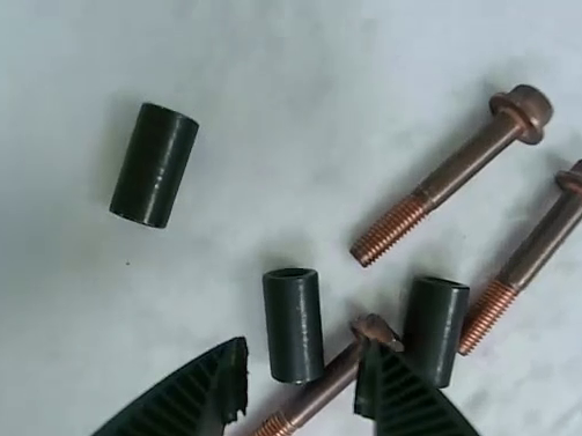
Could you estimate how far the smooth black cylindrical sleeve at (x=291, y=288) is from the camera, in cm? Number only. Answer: 16.1
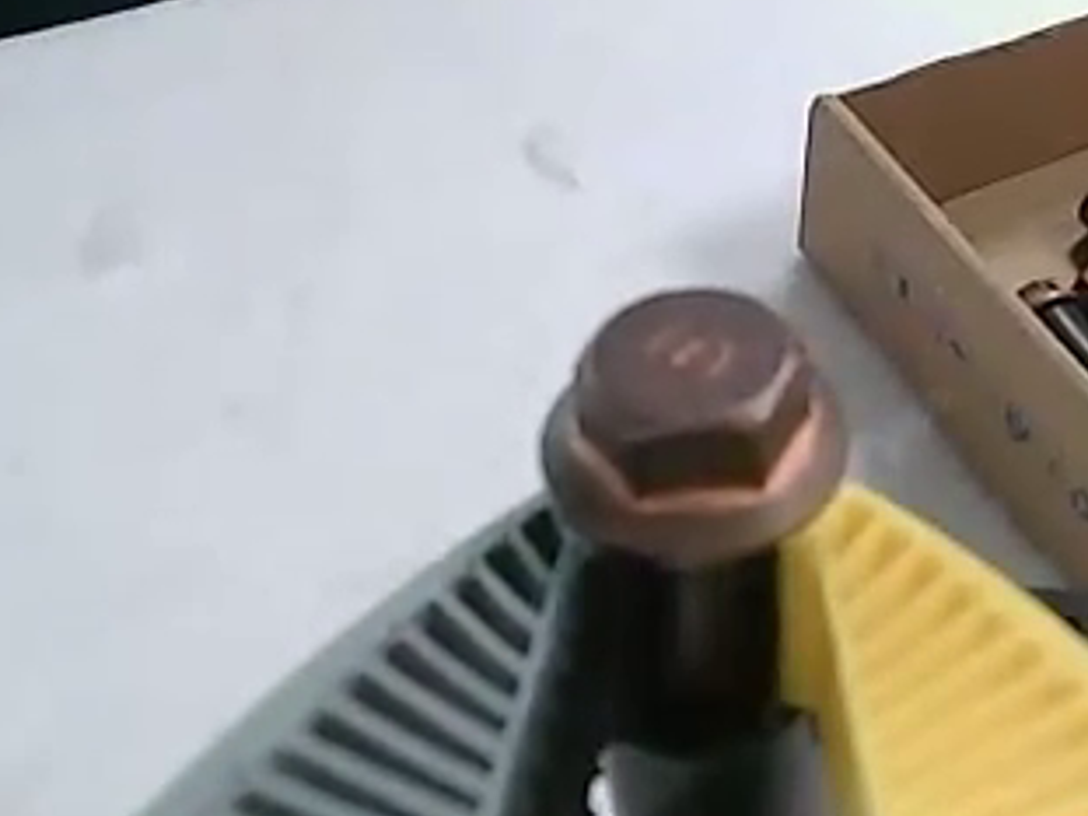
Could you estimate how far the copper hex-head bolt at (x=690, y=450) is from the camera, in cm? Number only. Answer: 10.1
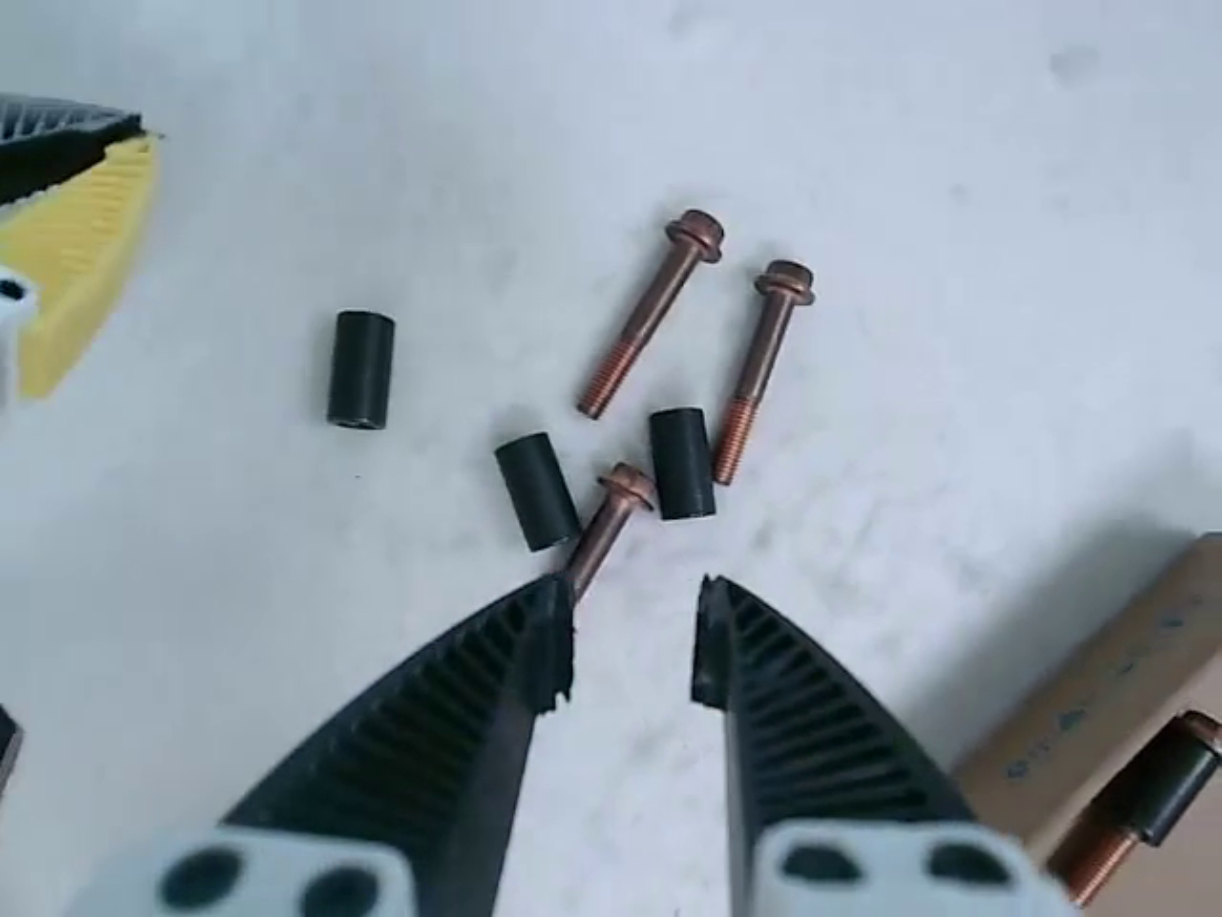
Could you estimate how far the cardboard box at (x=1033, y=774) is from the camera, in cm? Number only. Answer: 24.5
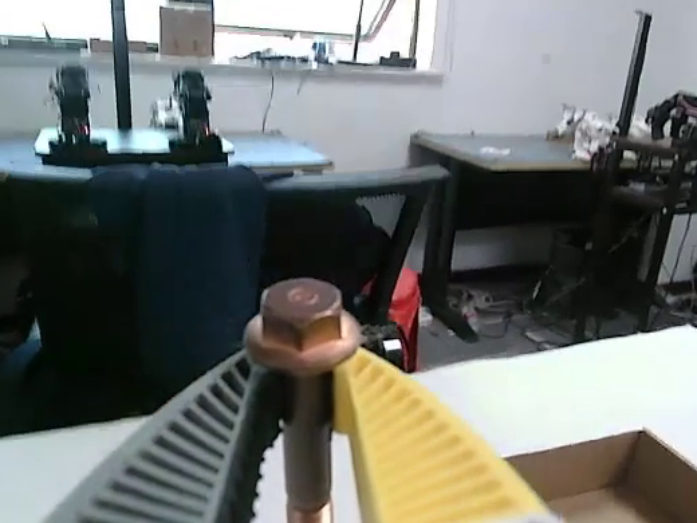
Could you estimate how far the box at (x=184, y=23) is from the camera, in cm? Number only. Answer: 222.3
